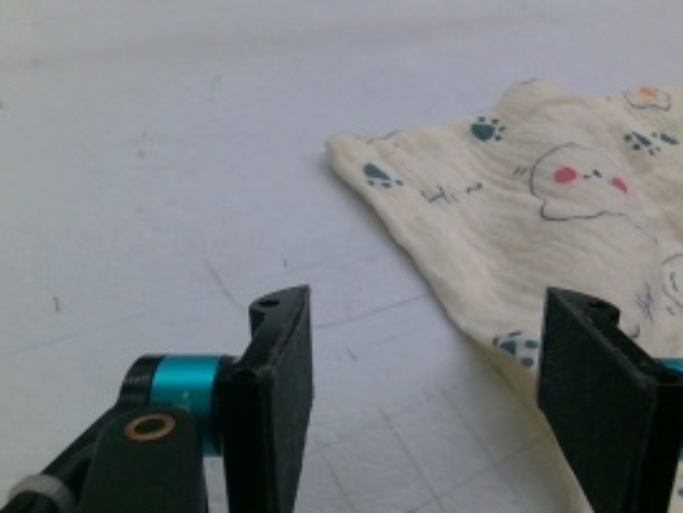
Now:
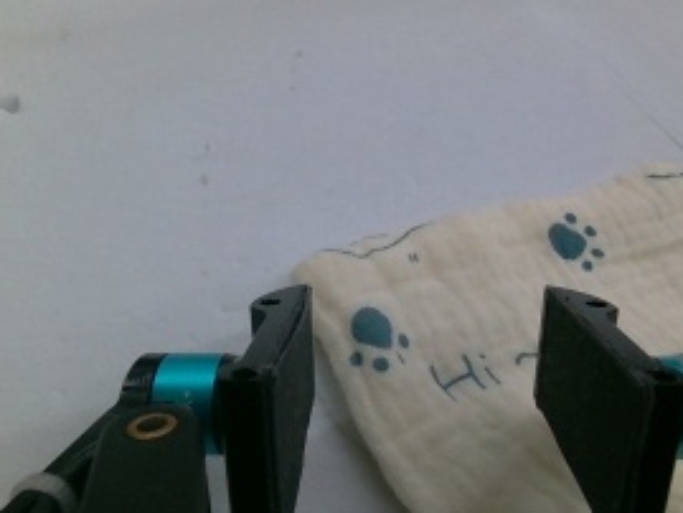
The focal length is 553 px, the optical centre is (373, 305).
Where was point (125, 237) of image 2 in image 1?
[82, 189]
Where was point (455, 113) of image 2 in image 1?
[338, 118]
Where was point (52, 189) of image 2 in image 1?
[26, 159]
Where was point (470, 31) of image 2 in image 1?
[355, 67]
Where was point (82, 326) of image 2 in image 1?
[49, 242]
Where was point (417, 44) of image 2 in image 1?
[313, 74]
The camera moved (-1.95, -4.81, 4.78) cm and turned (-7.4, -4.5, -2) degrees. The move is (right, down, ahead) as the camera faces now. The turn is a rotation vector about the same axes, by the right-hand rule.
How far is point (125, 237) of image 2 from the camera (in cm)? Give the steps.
In image 1: (82, 189)
Lens distortion: small
Corrected for the turn = (82, 189) rotated by (7.4, 4.5, 2) degrees = (131, 108)
Disparity in y = 108 − 237 = -129 px
Pixels from centre = 108 − 305 = -197 px
Depth = (focal length × move down − pixels from centre × move ahead) ÷ disparity = (553 × (-4.81) − (-197) × 4.78) ÷ (-129) = (-2659.93 − (-941.66)) ÷ (-129) = -1718.27 ÷ (-129) = 13.3 cm
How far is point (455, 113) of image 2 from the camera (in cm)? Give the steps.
In image 1: (338, 118)
Lens distortion: small
Corrected for the turn = (338, 118) rotated by (7.4, 4.5, 2) degrees = (389, 34)
Disparity in y = 34 − 113 = -79 px
Pixels from centre = 34 − 305 = -271 px
Depth = (focal length × move down − pixels from centre × move ahead) ÷ disparity = (553 × (-4.81) − (-271) × 4.78) ÷ (-79) = (-2659.93 − (-1295.38)) ÷ (-79) = -1364.55 ÷ (-79) = 17.3 cm
